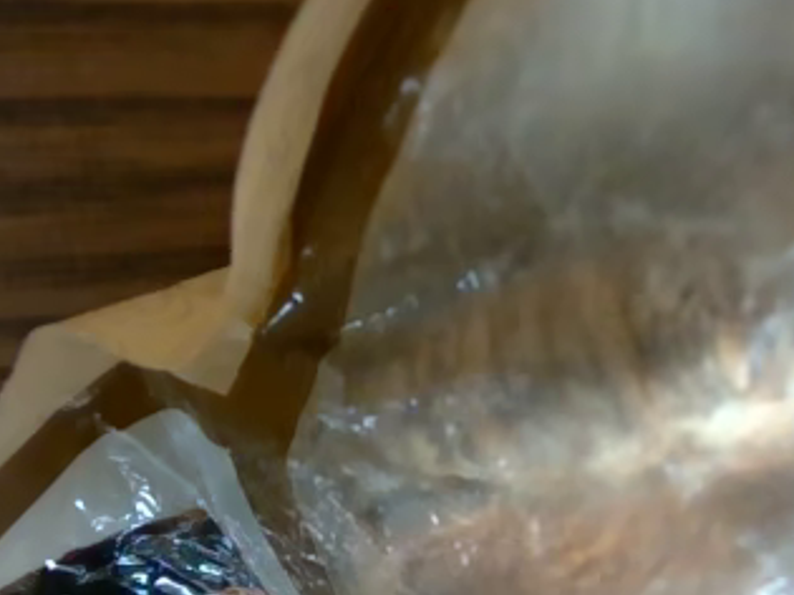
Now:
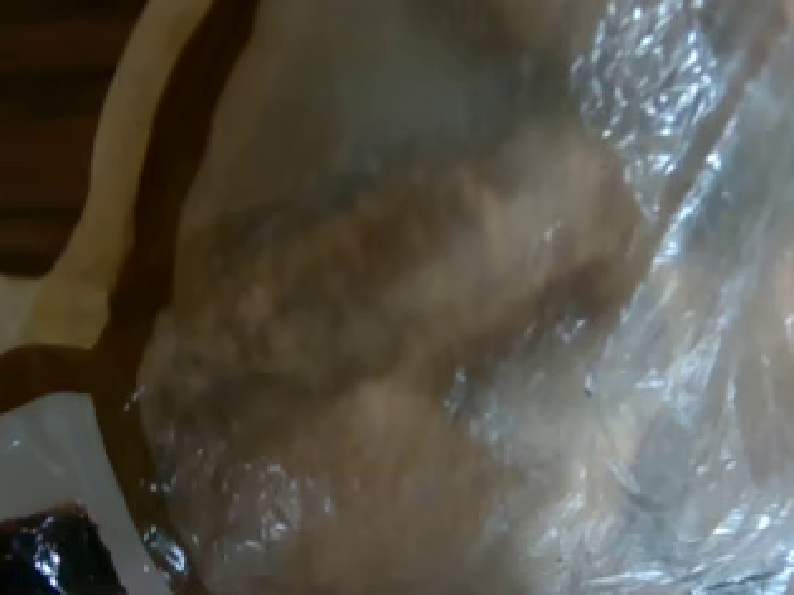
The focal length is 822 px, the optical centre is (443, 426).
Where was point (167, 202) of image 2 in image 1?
moved
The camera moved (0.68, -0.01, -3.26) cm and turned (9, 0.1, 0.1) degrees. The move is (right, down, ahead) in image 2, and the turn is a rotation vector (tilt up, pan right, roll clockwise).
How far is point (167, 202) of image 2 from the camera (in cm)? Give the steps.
In image 1: it moved, so can't triangulate
Depth ≈ 8.7 cm
